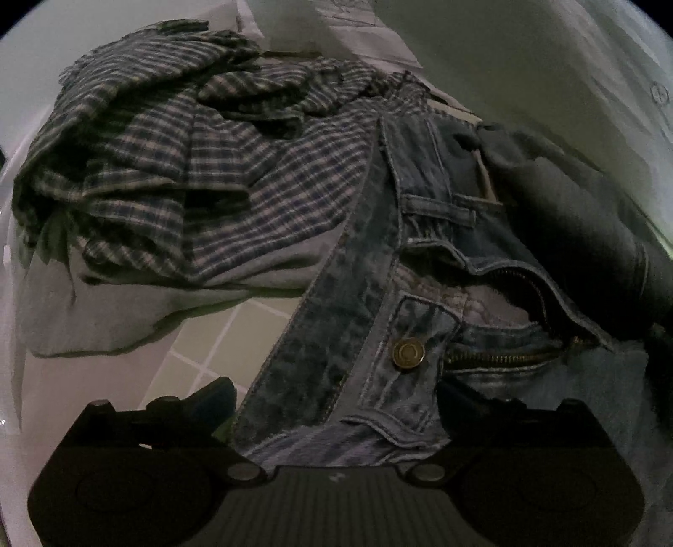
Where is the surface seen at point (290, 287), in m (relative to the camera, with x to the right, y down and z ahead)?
(-0.026, -0.014, 0.171)

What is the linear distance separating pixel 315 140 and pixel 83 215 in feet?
0.52

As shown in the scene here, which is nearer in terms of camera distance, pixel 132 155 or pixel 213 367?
pixel 132 155

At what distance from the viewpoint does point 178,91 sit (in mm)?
135

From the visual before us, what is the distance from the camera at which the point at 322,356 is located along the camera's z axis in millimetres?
152

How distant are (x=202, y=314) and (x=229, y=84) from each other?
0.15m

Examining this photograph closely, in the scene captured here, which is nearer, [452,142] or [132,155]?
[132,155]

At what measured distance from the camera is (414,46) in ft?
0.86

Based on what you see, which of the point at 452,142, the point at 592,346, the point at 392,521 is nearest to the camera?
the point at 392,521

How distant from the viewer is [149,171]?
12.2 centimetres

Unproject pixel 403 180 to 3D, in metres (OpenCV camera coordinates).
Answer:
(0.042, -0.085, 0.189)

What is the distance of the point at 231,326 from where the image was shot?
0.544ft

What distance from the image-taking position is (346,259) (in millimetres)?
165

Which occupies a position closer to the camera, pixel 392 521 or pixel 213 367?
pixel 392 521

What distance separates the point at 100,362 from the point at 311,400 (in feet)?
0.42

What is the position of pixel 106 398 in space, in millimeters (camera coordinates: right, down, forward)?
(-132, 49, 140)

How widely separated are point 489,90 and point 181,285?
380mm

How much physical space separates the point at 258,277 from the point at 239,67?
16.4cm

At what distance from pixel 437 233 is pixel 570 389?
122 mm

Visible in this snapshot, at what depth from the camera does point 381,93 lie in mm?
271

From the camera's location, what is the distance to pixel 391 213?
0.18 m

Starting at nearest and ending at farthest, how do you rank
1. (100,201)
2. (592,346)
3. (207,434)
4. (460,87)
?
(207,434) → (100,201) → (592,346) → (460,87)

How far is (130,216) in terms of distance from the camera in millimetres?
121
